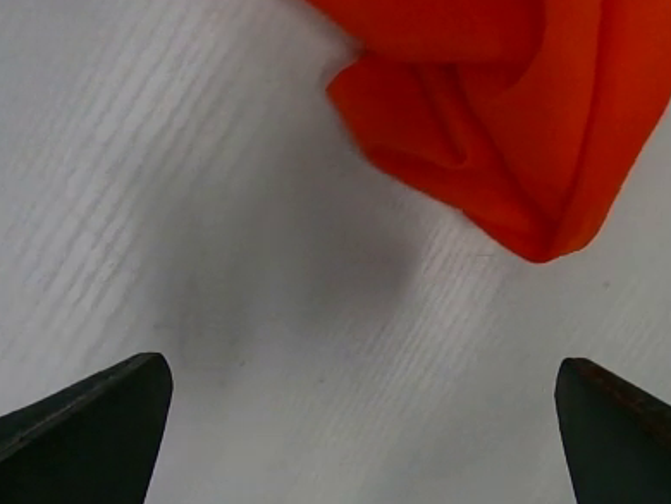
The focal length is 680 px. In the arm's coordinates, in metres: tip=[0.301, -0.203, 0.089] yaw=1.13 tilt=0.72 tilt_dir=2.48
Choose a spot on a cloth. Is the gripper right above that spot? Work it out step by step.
Cloth: pixel (518, 4)
Going straight down, the gripper lands at: (330, 310)
Gap right in the picture ≈ 0.042 m
Gap up in the picture ≈ 0.084 m
Picture right, in the arm's axes = (cos(yaw), sin(yaw)) = (cos(1.13), sin(1.13)) = (0.427, 0.904)
Picture up, in the arm's axes = (-sin(yaw), cos(yaw)) = (-0.904, 0.427)
Move = gap right × picture right + gap up × picture up = 0.042 × (0.427, 0.904) + 0.084 × (-0.904, 0.427) = (-0.058, 0.074) m
Target = tip + move = (0.301, -0.203) + (-0.058, 0.074) = (0.243, -0.129) m
Distance to move = √((-0.058)² + 0.074²) = 0.094 m
Lined up (within 0.02 m)? 0.094 ≥ 0.02, so no
